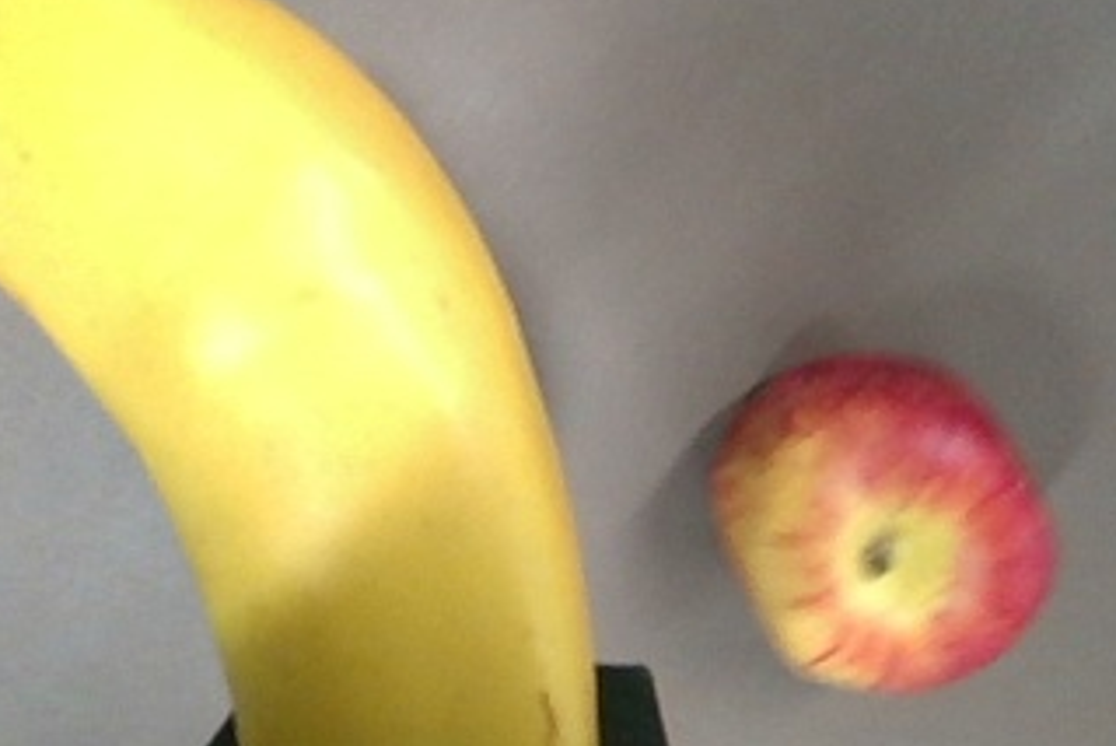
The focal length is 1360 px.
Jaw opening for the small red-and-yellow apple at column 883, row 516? ~6.2 cm.
